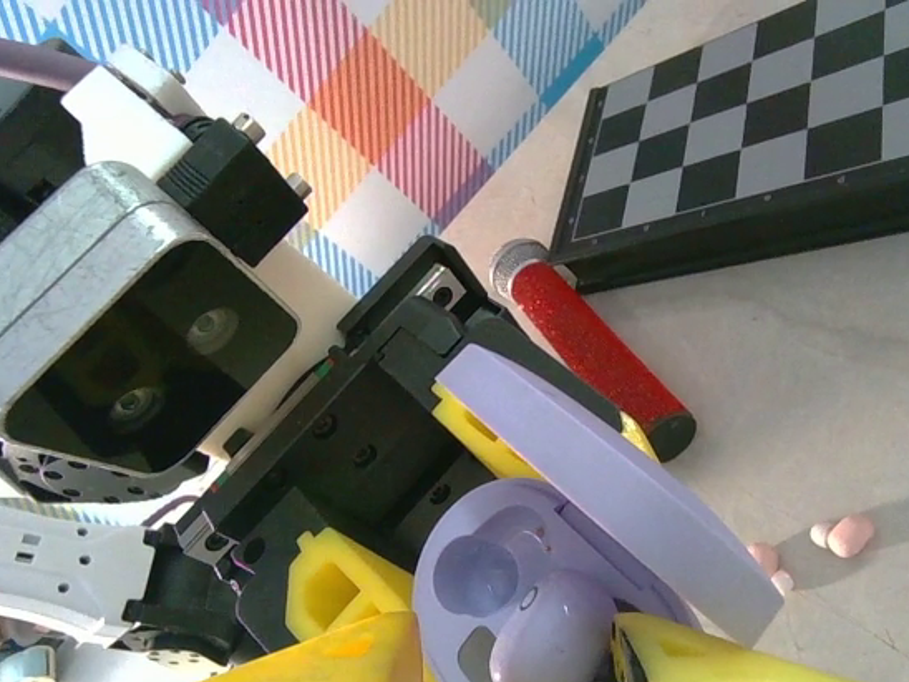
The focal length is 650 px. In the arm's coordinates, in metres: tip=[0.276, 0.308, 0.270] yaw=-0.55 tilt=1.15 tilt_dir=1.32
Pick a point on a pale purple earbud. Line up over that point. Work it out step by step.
Pale purple earbud: at (549, 651)
Going straight down, the gripper lands at: (523, 649)
Gap right in the picture ~ 0.003 m
Gap up in the picture ~ -0.002 m
Picture right, in the arm's axes = (cos(yaw), sin(yaw)) = (cos(-0.55), sin(-0.55)) = (0.853, -0.523)
Picture up, in the arm's axes = (-sin(yaw), cos(yaw)) = (0.523, 0.853)
Move = gap right * picture right + gap up * picture up = 0.003 * (0.853, -0.523) + (-0.002) * (0.523, 0.853) = (0.002, -0.003) m
Goal = tip + move = (0.276, 0.308) + (0.002, -0.003) = (0.278, 0.305) m
Distance to move = sqrt(0.002**2 + (-0.003)**2) = 0.004 m
Lined up before moving (within 0.02 m)? 0.004 < 0.02, so yes
